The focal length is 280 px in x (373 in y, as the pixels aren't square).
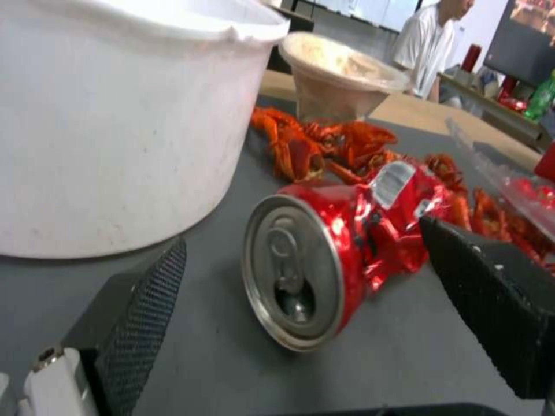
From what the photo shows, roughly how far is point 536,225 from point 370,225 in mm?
188

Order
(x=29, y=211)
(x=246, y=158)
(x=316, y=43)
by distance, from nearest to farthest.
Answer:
(x=29, y=211) → (x=246, y=158) → (x=316, y=43)

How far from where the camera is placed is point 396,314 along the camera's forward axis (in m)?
0.157

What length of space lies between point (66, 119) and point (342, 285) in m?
0.102

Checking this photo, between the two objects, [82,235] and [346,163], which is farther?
[346,163]

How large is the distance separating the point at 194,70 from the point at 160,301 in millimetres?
64

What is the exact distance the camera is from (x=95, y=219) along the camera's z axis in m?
0.113

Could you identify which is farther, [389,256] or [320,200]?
[389,256]

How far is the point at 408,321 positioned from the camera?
0.156 m

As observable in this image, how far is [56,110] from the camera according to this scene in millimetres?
86

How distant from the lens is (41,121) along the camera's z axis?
0.087 metres

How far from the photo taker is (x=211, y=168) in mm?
145

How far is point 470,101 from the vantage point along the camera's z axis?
1435 millimetres

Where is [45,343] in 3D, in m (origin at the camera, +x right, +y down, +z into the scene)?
(-0.083, 0.036, 0.099)

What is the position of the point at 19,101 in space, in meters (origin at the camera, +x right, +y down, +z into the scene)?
(-0.076, -0.024, 0.082)

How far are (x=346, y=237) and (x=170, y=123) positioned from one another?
7.7cm

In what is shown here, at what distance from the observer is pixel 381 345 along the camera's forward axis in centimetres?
14.0

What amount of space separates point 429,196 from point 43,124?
190 mm

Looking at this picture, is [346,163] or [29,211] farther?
[346,163]

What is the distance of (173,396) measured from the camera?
9.9cm

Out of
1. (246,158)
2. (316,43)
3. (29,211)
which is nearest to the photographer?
(29,211)

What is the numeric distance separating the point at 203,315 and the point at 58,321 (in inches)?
2.12

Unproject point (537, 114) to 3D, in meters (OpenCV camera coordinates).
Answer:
(1.151, -0.317, 1.231)
